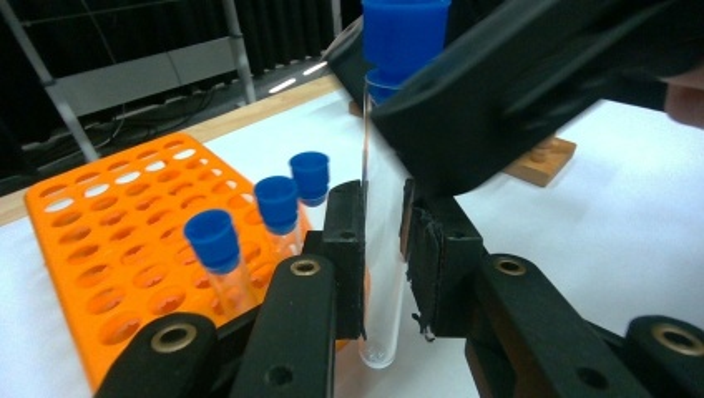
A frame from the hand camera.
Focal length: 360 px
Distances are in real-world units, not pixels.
Query: distance pixel (40, 206) and pixel (576, 166)
Result: Between pixel (40, 206) and pixel (576, 166), the distance is 43.9 cm.
Query: From this vantage point, how far off is pixel (117, 116)?
Result: The photo places pixel (117, 116) at a depth of 185.2 cm.
Query: Which one's further back, pixel (636, 231) or pixel (266, 141)?
Result: Comparing how far pixel (636, 231) and pixel (266, 141) are from the camera, the farther is pixel (266, 141).
Query: the depth at pixel (480, 75)?
Result: Seen from the camera, pixel (480, 75) lies at a depth of 6.4 cm.
